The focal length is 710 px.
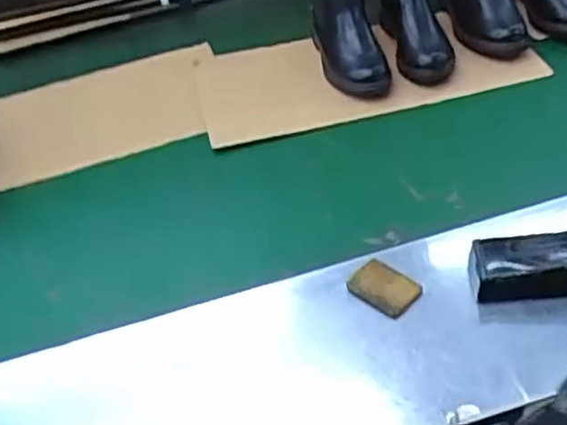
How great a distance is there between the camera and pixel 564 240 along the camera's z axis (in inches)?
28.61

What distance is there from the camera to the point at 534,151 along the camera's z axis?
1.042 m

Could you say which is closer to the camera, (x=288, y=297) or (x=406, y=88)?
(x=288, y=297)

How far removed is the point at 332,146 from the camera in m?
1.007

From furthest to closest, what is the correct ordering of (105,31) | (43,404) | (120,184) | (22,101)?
(105,31) → (22,101) → (120,184) → (43,404)

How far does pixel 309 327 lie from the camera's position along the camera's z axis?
738mm

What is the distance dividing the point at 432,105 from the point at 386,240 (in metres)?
0.277

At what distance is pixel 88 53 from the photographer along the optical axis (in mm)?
1253

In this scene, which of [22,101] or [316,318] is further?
[22,101]

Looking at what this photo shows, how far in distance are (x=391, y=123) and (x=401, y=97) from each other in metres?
0.042

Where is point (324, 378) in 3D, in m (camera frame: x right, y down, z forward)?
(0.040, 0.163, 0.692)

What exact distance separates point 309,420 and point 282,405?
31 mm

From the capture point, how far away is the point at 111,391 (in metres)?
0.718

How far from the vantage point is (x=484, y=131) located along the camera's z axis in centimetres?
104.4

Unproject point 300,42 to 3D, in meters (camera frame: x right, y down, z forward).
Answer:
(0.028, -0.279, 1.170)

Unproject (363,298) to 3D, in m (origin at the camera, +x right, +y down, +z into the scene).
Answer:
(0.086, 0.092, 0.754)

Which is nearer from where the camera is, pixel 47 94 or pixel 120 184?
pixel 120 184

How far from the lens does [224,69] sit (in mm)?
1152

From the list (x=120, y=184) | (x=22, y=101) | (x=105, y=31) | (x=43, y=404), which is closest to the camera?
(x=43, y=404)

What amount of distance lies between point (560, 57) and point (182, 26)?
64.7cm

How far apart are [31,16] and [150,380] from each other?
72.9 cm

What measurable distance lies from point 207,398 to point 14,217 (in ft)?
1.372

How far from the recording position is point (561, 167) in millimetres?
1057
